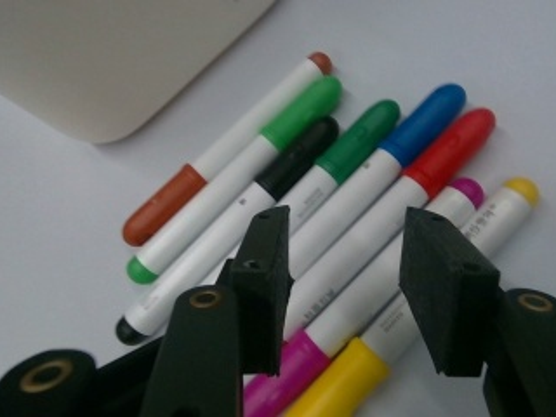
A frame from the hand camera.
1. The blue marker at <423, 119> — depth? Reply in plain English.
It's 0.157 meters away.
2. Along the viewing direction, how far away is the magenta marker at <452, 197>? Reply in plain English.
Looks like 0.142 meters.
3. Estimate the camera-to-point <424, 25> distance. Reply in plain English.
0.192 meters or so.
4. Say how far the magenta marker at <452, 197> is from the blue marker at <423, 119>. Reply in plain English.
Straight line: 0.038 meters.
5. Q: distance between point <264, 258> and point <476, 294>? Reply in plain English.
~0.042 meters
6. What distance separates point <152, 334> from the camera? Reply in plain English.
Point <152, 334> sits about 0.166 meters away.
